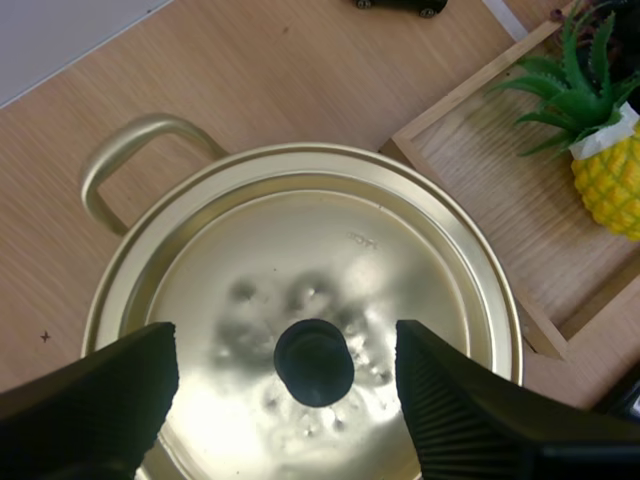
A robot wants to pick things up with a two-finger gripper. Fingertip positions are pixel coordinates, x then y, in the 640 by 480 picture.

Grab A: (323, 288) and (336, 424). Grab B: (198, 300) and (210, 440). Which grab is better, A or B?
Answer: A

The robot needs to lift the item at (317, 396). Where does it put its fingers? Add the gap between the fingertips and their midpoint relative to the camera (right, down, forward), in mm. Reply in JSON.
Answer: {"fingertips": [[244, 293], [372, 427]], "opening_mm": 70, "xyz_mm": [-7, 46, 147]}

